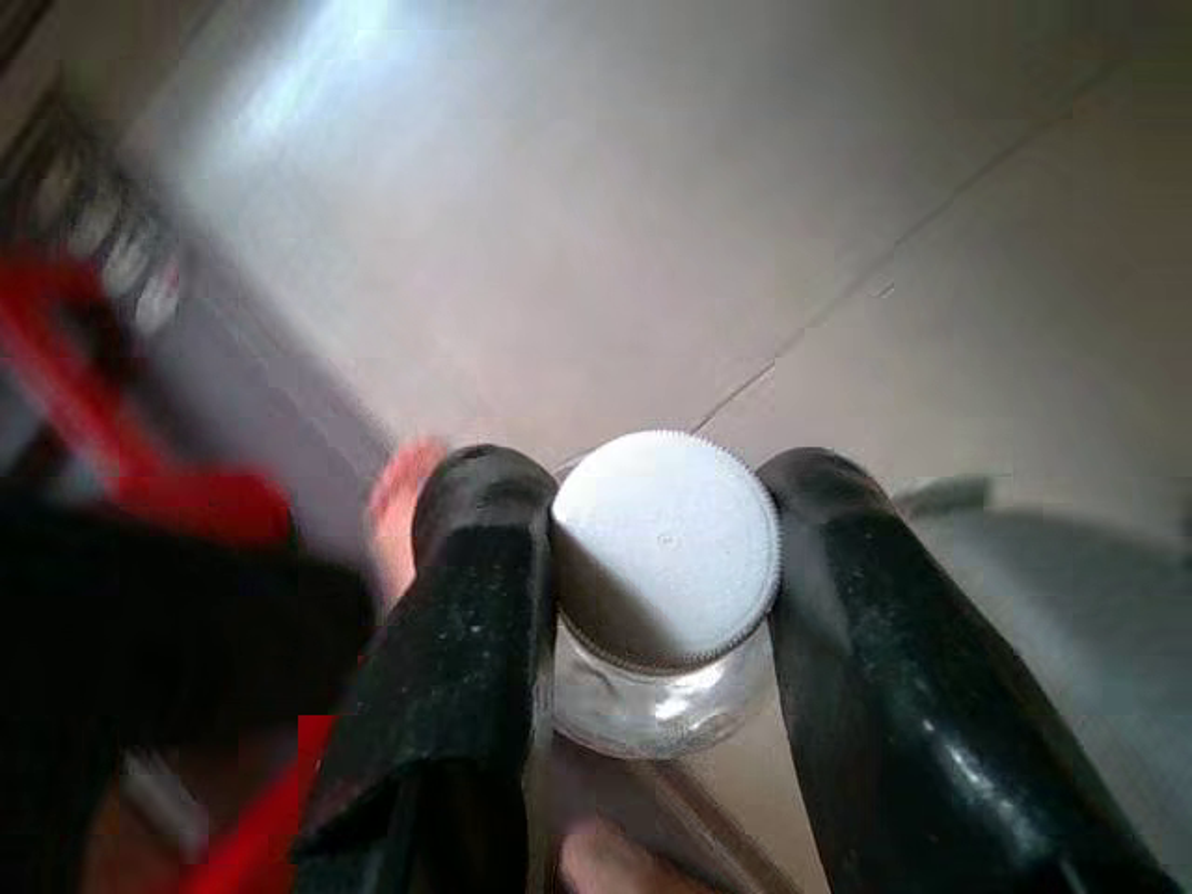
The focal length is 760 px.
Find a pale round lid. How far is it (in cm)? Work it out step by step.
Location: (663, 520)
Endpoints: (658, 433), (675, 669)
Size in the image = √((675 - 658)² + (669 - 433)²) = 237 px
True size ≈ 2.6 cm
Distance from the camera = focal length × true size / size in the image = 760 × 2.6 / 237 = 8.3 cm
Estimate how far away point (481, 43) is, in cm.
69.6
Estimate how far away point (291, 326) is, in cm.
76.7
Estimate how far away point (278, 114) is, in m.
0.757
